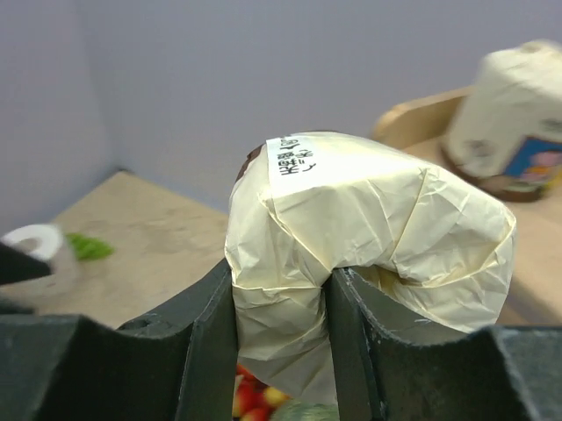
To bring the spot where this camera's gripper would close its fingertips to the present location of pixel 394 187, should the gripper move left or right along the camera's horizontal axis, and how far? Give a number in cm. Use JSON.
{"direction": "right", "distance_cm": 3.8}

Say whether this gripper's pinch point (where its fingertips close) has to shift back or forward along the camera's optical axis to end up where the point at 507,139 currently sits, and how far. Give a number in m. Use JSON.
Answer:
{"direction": "forward", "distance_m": 0.150}

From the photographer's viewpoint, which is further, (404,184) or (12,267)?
(12,267)

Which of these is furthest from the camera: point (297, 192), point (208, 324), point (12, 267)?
point (12, 267)

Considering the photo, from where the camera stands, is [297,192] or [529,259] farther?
[529,259]

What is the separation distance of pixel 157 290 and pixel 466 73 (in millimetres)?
673

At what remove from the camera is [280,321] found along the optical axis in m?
0.118

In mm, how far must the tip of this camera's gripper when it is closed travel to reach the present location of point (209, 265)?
648

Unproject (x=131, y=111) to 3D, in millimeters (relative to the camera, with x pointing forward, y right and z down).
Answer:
(824, -376, -250)

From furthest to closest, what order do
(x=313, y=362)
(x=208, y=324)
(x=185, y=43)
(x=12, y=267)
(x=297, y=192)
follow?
(x=185, y=43) → (x=12, y=267) → (x=313, y=362) → (x=297, y=192) → (x=208, y=324)

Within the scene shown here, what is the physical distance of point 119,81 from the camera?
0.780 metres

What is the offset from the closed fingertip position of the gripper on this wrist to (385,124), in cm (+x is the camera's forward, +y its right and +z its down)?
(19.8, 10.0, -11.0)

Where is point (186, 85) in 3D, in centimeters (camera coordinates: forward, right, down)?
(70.5, -20.8, -26.8)

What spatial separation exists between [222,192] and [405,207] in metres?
0.763

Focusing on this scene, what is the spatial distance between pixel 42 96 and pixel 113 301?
458mm

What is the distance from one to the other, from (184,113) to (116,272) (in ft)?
1.222

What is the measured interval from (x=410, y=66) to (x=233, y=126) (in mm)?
364

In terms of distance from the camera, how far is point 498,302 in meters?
0.136

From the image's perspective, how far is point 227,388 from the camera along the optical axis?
9.9 centimetres

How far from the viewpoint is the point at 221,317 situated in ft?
0.302

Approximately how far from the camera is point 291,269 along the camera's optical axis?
11.4 centimetres

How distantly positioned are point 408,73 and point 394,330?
536 millimetres

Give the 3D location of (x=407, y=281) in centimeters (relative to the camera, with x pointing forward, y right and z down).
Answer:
(13.1, 4.6, 2.5)

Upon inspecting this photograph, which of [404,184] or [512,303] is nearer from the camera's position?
[404,184]

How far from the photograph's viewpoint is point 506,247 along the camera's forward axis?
0.128m

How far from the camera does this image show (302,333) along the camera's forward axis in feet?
0.401

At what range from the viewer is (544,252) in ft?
0.982
